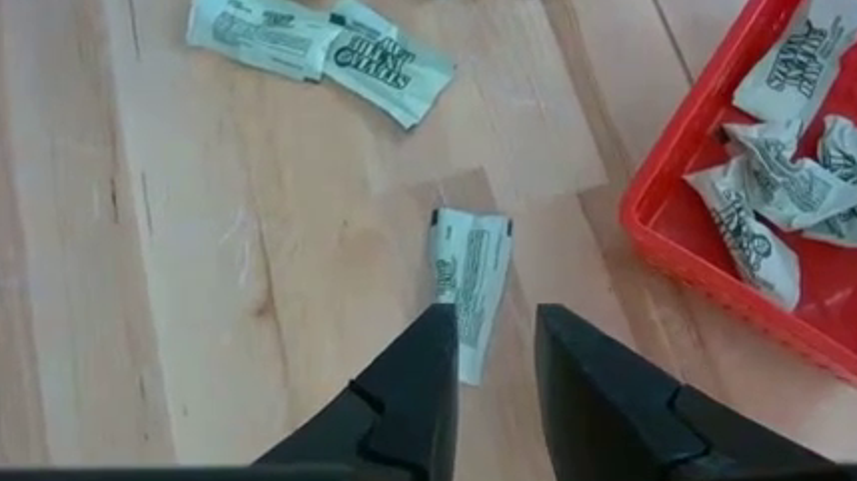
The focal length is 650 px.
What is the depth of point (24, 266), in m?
0.24
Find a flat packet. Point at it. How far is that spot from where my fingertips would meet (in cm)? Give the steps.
Where the fingertips would meet: pixel (511, 339), depth ≈ 10.9 cm
Flat packet: pixel (468, 280), depth ≈ 23.3 cm
Ahead = object depth - fingertip depth = 23.3 - 10.9 = 12.4 cm
Right of the fingertips ≈ -0.3 cm
Down from the fingertips ≈ 0.0 cm
Straight-line distance = √(ahead² + right² + down²) = √(12.4² + (-0.3)² + 0.0²) = 12.4 cm
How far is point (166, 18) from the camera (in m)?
0.27
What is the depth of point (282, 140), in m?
0.25
